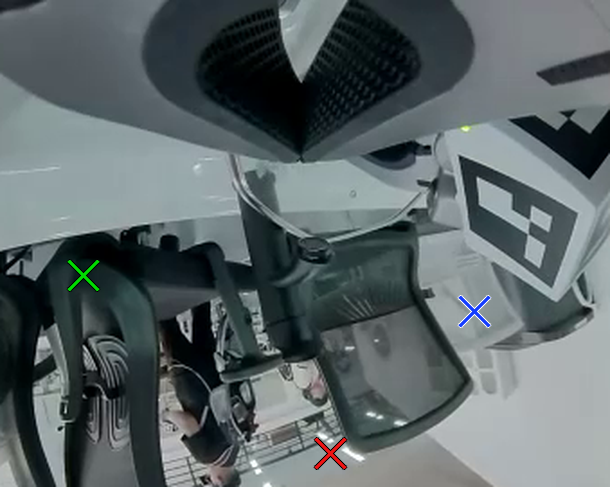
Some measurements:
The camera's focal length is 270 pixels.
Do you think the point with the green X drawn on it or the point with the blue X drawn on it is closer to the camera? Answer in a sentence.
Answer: Comparing the point with the green X drawn on it and the point with the blue X drawn on it, the smaller distance from the camera belongs to the point with the green X drawn on it.
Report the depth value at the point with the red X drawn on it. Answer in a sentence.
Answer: From where the picture was taken, the point with the red X drawn on it is about 477.9 centimetres away.
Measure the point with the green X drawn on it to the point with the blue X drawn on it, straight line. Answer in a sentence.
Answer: The point with the blue X drawn on it lies at a distance from the point with the green X drawn on it of about 123.4 centimetres.
